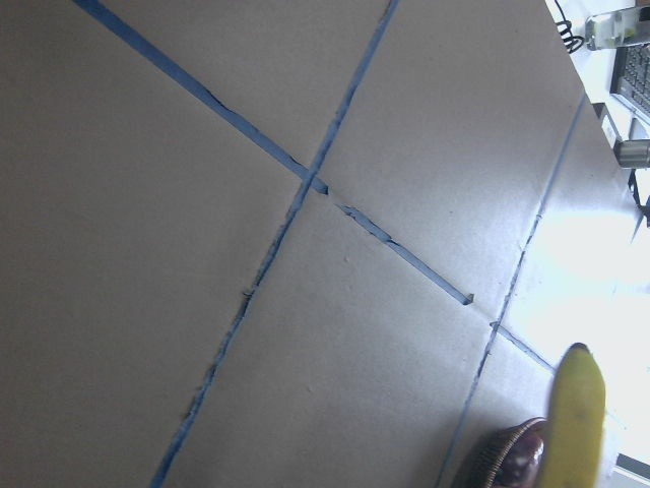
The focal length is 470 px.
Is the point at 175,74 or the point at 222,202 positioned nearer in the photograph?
the point at 175,74

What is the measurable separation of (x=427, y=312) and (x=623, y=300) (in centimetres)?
68.8

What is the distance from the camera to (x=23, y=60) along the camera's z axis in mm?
262

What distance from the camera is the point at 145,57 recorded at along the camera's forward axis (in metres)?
0.30

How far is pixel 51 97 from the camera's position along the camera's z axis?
10.74 inches

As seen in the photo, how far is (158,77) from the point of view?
312 mm

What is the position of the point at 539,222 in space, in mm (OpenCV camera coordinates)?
(315, -36, 694)

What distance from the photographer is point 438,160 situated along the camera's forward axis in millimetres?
517

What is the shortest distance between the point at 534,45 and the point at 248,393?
56.4cm

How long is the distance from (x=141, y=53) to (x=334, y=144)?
6.85 inches

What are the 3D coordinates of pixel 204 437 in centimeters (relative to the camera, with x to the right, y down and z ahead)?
(-9.4, 14.9, 36.9)

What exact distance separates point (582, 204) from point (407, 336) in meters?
0.46

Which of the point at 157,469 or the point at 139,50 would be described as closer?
the point at 139,50

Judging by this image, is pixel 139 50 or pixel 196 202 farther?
pixel 196 202

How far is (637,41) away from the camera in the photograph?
2.987 ft

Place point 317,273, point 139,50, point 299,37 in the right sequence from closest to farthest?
1. point 139,50
2. point 299,37
3. point 317,273

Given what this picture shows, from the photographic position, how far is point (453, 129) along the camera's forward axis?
1.733ft

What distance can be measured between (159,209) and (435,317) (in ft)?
1.15

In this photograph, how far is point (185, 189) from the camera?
33.3cm

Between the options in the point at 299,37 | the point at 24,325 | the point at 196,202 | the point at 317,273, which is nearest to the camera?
the point at 24,325

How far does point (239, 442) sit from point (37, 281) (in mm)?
206

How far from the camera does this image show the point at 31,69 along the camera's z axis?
26.5 cm

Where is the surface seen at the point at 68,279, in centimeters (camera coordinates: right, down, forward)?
(-15.8, 2.0, 29.1)
